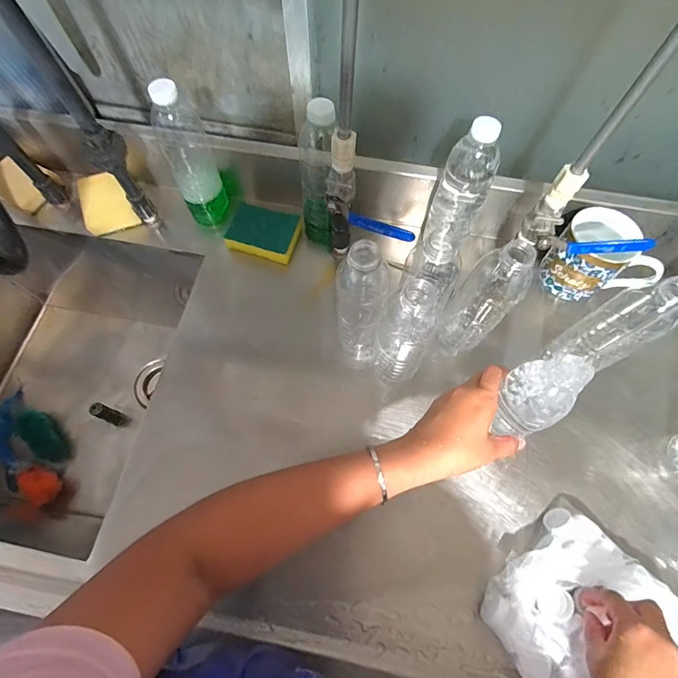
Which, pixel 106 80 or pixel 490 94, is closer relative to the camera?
pixel 490 94

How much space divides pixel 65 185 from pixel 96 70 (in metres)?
0.193

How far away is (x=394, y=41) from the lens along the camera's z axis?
509mm

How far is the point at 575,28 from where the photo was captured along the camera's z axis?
45.7 cm

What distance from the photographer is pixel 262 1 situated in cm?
51.4

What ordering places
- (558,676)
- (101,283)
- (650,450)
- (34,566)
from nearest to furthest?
(558,676) → (34,566) → (650,450) → (101,283)

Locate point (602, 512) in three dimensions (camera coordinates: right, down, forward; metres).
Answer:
(0.319, 0.209, 0.481)

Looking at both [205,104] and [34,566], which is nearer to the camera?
[34,566]

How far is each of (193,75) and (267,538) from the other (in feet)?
2.227

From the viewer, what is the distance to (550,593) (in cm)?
42.8

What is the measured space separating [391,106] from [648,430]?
55.9 centimetres

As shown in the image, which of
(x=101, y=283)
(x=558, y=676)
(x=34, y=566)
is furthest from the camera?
(x=101, y=283)

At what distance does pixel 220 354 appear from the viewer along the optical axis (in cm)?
54.5

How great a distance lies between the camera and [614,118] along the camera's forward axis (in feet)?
1.189

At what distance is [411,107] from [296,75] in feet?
0.552

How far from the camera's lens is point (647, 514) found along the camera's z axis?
1.577 feet

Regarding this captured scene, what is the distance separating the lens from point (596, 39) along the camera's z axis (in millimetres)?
453

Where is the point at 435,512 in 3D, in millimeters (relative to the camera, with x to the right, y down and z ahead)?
(117, 211, 485)

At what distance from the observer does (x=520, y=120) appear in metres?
0.545

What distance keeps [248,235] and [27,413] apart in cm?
70.5

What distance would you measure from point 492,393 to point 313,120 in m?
0.356

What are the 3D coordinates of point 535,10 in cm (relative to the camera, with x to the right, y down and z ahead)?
(23.0, -38.3, 46.6)

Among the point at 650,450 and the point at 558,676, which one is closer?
the point at 558,676
